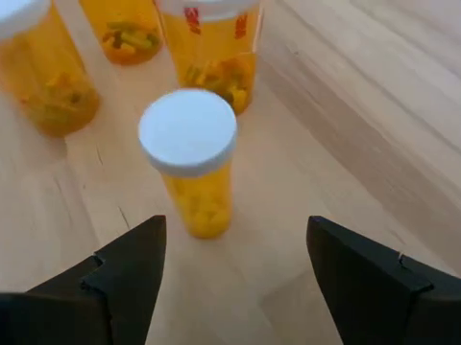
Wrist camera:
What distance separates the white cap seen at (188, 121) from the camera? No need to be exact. 8cm
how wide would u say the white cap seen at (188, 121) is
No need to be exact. 3cm
